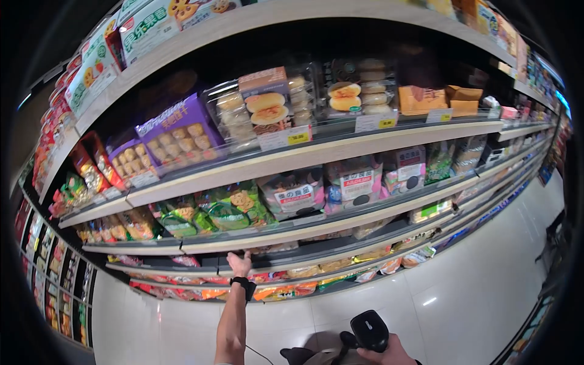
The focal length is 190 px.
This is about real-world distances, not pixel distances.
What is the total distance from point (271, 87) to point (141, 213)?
65.2 centimetres

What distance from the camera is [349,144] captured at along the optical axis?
1.088 feet

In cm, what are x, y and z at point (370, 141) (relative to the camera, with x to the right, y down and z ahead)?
(14.4, -7.6, 33.0)

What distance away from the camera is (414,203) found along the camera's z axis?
1.676ft

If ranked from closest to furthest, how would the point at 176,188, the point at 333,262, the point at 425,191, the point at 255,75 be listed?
the point at 255,75
the point at 176,188
the point at 425,191
the point at 333,262

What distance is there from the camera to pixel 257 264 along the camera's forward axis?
99.8cm

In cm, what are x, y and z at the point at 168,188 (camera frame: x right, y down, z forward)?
(-28.1, 1.6, 34.6)

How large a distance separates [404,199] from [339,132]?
0.35 metres

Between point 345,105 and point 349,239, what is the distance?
0.59 metres

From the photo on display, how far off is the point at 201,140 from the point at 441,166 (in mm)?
698

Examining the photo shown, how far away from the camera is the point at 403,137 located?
32.9 cm

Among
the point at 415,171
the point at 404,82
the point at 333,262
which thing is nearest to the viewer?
the point at 404,82

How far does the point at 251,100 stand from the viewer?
259 mm

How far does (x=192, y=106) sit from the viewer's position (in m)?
0.26

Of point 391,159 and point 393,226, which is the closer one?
point 391,159

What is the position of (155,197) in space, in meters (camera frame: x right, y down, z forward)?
(-0.340, 0.039, 0.362)

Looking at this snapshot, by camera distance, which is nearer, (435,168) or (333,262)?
(435,168)

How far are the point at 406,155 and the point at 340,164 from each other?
203 millimetres

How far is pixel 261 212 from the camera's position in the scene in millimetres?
468

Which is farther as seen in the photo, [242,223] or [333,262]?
[333,262]

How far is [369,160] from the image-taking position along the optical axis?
1.395 feet

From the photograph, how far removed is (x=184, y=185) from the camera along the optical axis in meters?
0.34

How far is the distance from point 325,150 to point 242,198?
219mm
